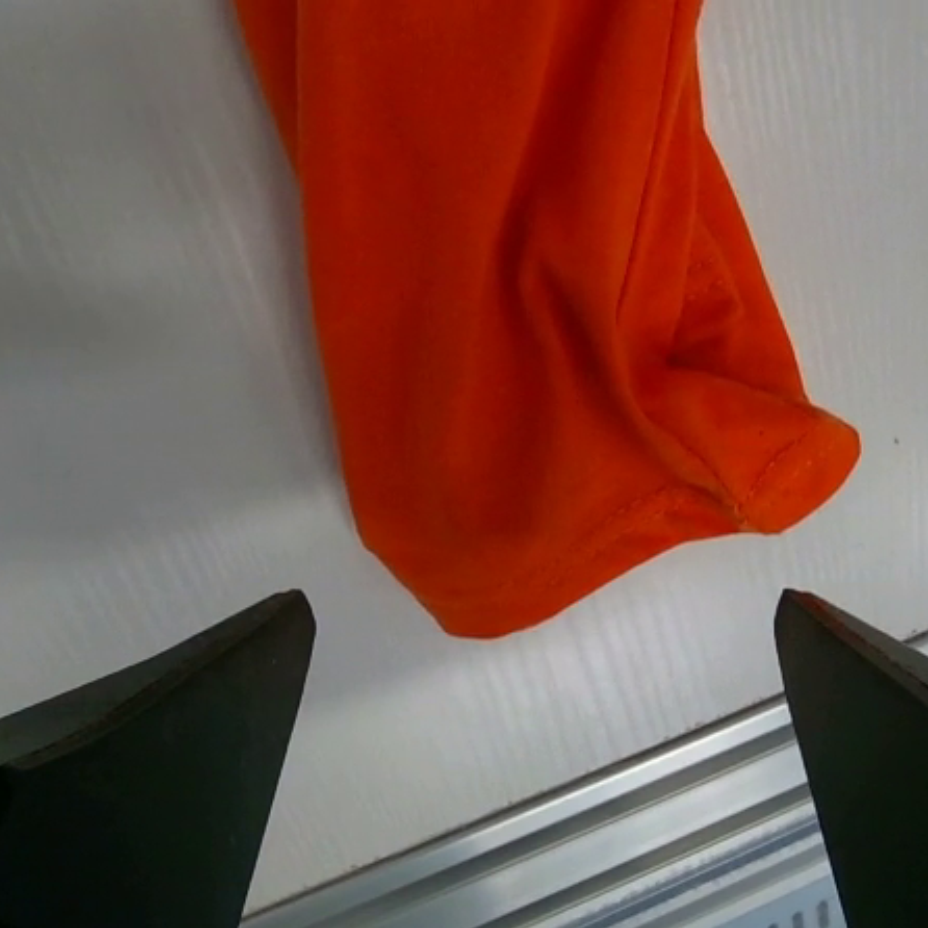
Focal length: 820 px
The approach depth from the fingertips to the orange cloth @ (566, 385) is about 4.5 cm.
